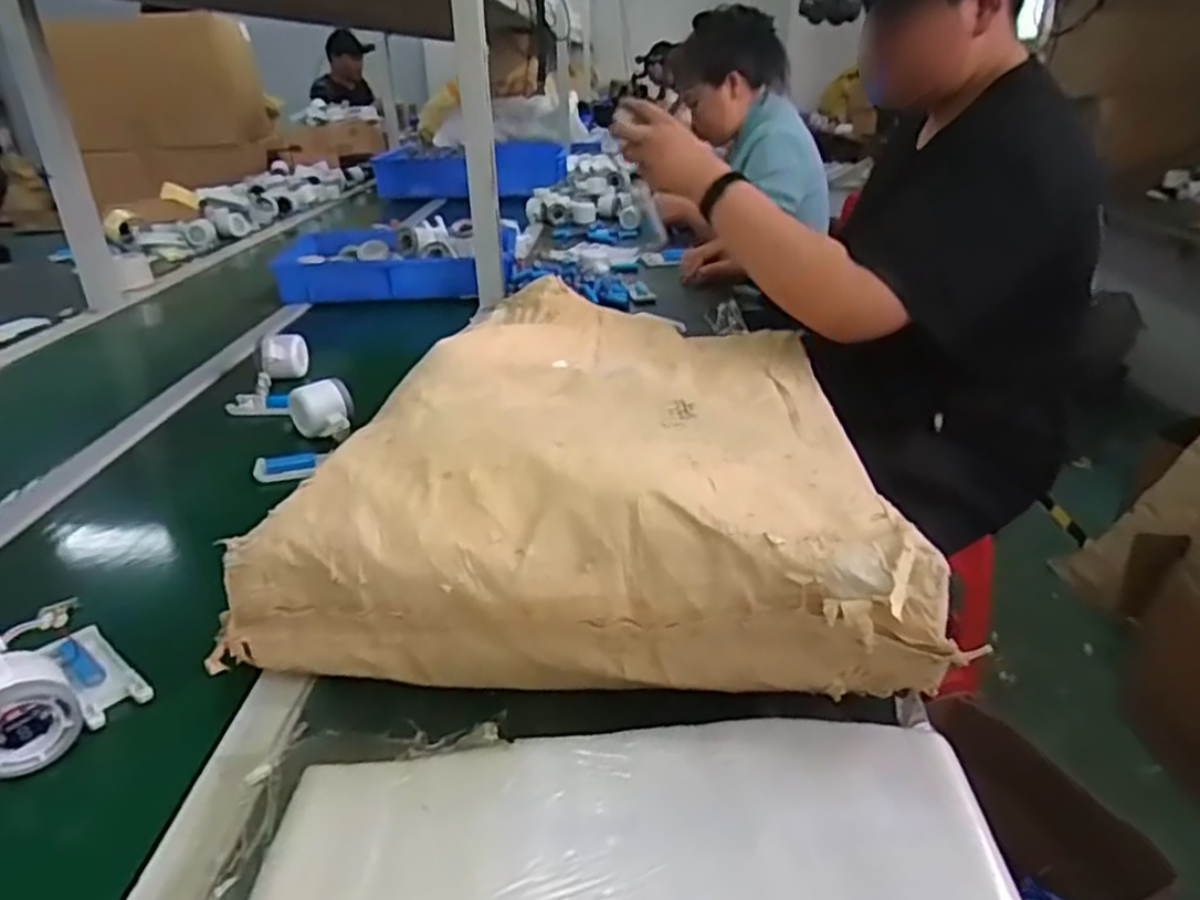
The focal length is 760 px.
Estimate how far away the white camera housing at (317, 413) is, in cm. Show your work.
Endpoints: (288, 409), (354, 409)
Actual span: about 7.3 cm
Span in pixels = 354 - 288 = 66 px
Distance = focal length * actual span / span in pixels = 760 * 7.3 / 66 = 84.1 cm
